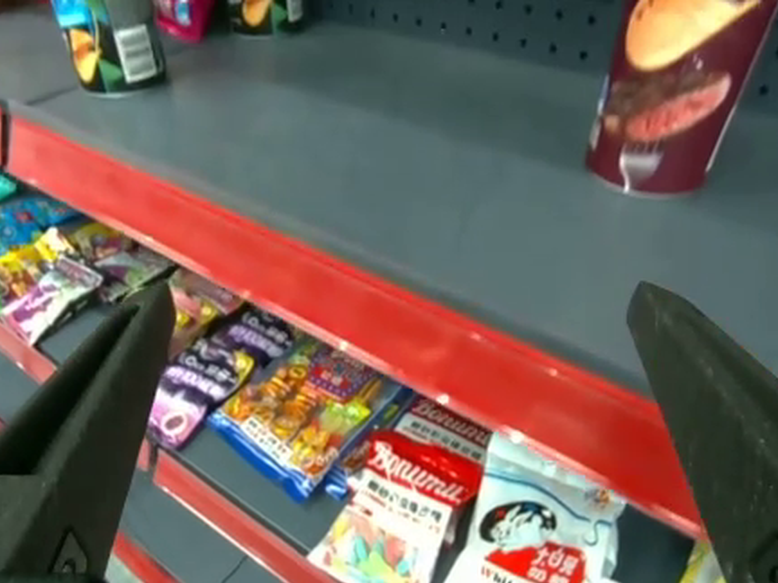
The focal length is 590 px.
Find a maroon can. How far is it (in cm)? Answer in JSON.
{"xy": [688, 44], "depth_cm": 26.4}
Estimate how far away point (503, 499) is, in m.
0.59
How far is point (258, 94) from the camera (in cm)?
42.7
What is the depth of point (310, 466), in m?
0.65
